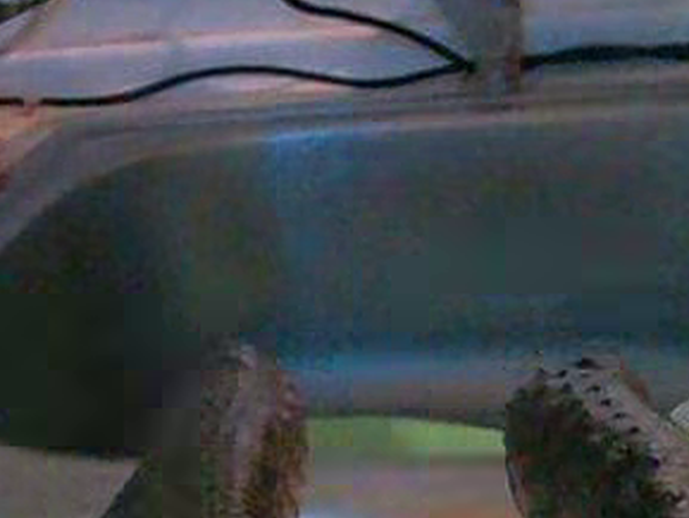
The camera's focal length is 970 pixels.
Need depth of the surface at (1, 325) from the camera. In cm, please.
38.2
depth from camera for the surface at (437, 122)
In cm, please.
54.5
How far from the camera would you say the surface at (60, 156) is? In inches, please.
20.5
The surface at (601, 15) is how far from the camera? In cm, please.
60.8
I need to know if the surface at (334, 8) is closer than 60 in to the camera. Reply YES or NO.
YES.
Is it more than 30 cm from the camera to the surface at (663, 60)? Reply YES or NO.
YES.
